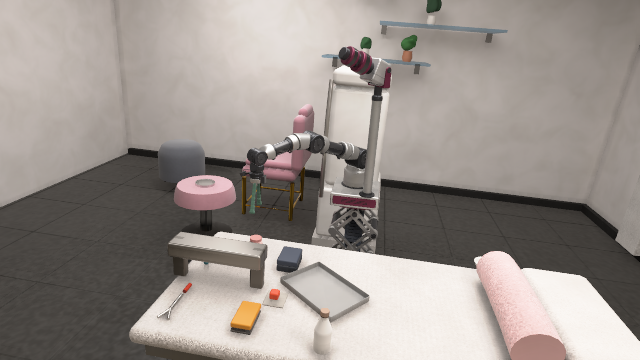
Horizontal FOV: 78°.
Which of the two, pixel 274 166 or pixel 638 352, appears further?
pixel 274 166

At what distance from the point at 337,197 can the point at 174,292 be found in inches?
39.58

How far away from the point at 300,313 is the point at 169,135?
4.633m

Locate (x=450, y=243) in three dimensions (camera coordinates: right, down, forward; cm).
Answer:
(128.8, 62.7, 387.4)

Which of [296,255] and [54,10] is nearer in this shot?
[296,255]

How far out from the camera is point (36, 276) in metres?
2.889

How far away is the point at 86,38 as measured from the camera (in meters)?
4.707

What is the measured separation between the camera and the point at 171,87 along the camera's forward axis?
5.348m

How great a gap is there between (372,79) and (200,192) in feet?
5.712

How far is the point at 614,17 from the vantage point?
14.063ft

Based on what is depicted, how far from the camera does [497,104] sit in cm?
476.5

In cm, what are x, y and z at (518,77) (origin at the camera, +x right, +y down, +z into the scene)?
(234.2, -120.9, 463.1)

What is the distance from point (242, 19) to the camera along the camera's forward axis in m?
4.910

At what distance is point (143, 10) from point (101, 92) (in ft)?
3.904

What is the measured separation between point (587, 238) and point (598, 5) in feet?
8.315

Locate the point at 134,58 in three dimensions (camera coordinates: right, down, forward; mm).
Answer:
(-2503, -1640, 5296)

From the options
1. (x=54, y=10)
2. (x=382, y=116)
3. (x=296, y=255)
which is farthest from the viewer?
(x=54, y=10)

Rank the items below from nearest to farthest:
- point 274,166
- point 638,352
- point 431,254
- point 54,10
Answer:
point 638,352 < point 431,254 < point 274,166 < point 54,10

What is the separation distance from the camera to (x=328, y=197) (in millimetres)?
3212

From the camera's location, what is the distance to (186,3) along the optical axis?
16.252ft

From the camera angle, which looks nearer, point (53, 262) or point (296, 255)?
point (296, 255)

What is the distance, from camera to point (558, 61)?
4.511 meters

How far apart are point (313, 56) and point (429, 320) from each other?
3.957 metres
